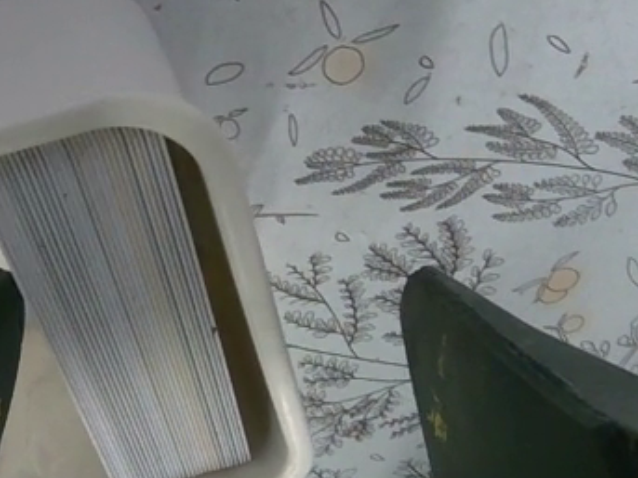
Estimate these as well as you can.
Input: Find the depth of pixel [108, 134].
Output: around 11.2 cm
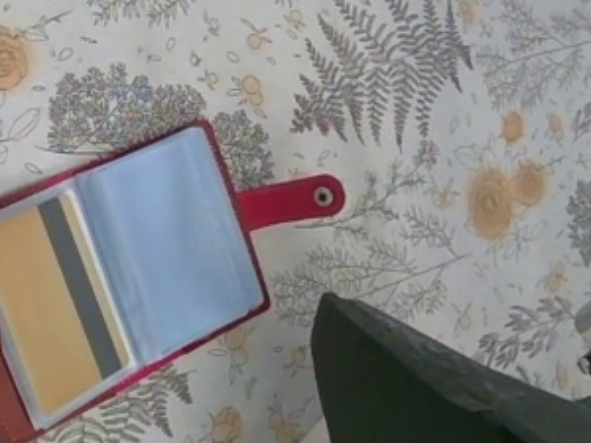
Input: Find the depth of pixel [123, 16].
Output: around 40.5 cm
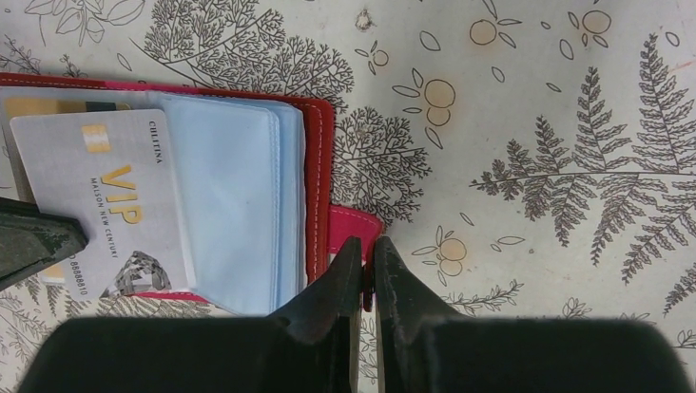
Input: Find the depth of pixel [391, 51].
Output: around 14.4 cm
